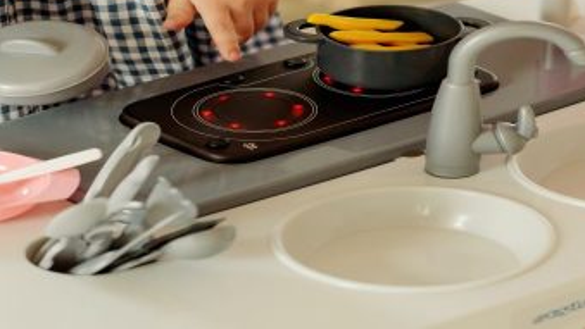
I need to know: is the plastic utensil seen at (137, 242) over 210 centimeters from the camera?
nope
Can you tell how far the gray faucet is from the camera? A rough figure will do.
Roughly 126 centimeters from the viewpoint.
The round sink bowl seen at (415, 238) is how far from the camera? A rough figure will do.
The round sink bowl seen at (415, 238) sits about 124 centimeters away.
Looking at this photo, would you say the toy spoon seen at (187, 247) is nearer to the camera than the red burner ring seen at (254, 111)?
yep
Find the depth of the black cooktop. A rough figure will do.
Close to 136 centimeters.
